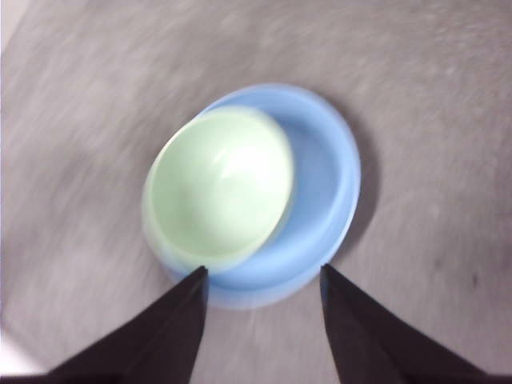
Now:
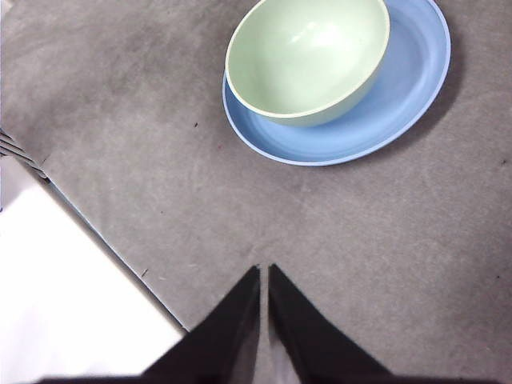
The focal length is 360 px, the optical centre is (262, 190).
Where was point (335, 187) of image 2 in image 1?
[280, 312]
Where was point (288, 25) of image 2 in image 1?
[204, 149]
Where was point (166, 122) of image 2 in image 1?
[111, 257]
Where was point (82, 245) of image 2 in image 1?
out of view
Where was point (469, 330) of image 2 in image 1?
out of view
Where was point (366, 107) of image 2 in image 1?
[294, 221]
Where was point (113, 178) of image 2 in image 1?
[69, 324]
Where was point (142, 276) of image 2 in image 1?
out of view
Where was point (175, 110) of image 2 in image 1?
[117, 242]
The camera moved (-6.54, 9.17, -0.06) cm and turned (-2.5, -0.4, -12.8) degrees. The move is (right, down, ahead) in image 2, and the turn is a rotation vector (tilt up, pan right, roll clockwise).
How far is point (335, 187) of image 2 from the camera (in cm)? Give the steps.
Same point in image 1: (280, 312)
Lens distortion: small
Without the rotation = (280, 312) rotated by (2.5, 0.4, 12.8) degrees = (257, 296)
Parallax in y = 296 - 187 = 109 px
Pixels from centre = 296 - 190 = 106 px
Depth = (focal length * move down - pixels from centre * move ahead) / parallax = (360 * 9.17 - 106 * (-0.06)) / 109 = (3301.2 - (-6.36)) / 109 = 3307.56 / 109 = 30.3 cm
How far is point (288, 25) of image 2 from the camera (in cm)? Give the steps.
Same point in image 1: (204, 149)
Lens distortion: small
Without the rotation = (204, 149) rotated by (2.5, 0.4, 12.8) degrees = (219, 122)
Parallax in y = 122 - 25 = 97 px
Pixels from centre = 122 - 190 = -68 px
Depth = (focal length * move down - pixels from centre * move ahead) / parallax = (360 * 9.17 - (-68) * (-0.06)) / 97 = (3301.2 - 4.08) / 97 = 3297.12 / 97 = 34.0 cm
